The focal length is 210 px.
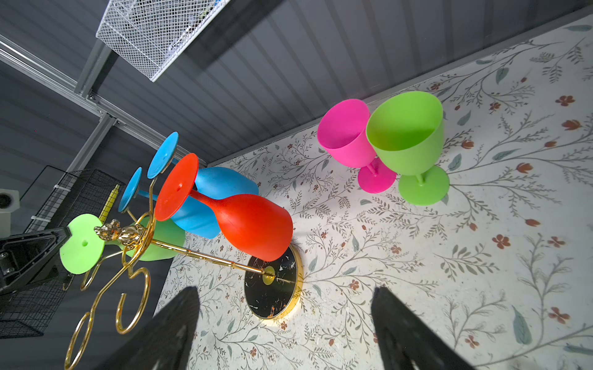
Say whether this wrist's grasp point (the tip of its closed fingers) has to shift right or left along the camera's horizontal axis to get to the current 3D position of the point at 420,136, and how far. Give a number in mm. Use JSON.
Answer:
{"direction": "right", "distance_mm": 189}

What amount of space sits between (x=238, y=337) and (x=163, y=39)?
1.941ft

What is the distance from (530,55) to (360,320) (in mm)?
494

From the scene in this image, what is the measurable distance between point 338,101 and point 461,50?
0.266m

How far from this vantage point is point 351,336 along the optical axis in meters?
0.331

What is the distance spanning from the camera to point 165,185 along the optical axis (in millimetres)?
249

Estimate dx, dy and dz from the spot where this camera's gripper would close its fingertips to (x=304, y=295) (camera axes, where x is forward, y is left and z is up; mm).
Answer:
(313, -38, -162)

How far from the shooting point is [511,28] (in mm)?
382

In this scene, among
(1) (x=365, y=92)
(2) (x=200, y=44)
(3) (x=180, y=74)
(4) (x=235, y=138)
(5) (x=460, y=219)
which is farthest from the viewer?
(4) (x=235, y=138)

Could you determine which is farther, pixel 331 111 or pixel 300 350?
pixel 300 350

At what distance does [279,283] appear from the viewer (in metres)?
0.431

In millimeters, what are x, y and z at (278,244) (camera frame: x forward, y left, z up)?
(296, 10, -86)

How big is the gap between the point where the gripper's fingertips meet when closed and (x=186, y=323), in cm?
4.1

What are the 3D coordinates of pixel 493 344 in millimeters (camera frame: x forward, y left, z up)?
(242, -242, -179)

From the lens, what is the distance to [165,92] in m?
0.646

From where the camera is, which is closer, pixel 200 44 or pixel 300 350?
pixel 300 350

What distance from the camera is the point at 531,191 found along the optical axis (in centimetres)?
27.6

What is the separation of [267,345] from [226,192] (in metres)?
0.299

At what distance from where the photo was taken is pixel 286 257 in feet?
1.464

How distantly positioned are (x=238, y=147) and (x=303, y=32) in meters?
0.500

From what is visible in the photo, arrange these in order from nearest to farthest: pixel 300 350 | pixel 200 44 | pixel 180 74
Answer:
pixel 300 350 < pixel 200 44 < pixel 180 74

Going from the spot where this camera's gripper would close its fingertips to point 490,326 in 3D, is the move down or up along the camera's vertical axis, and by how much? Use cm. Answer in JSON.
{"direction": "down", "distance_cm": 11.3}

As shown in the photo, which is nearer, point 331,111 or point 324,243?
point 331,111

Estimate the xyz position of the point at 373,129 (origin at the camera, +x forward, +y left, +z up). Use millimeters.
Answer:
(283, -120, 65)

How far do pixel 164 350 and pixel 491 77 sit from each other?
0.549 meters

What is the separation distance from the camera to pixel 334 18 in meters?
0.410

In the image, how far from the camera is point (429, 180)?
0.354 m
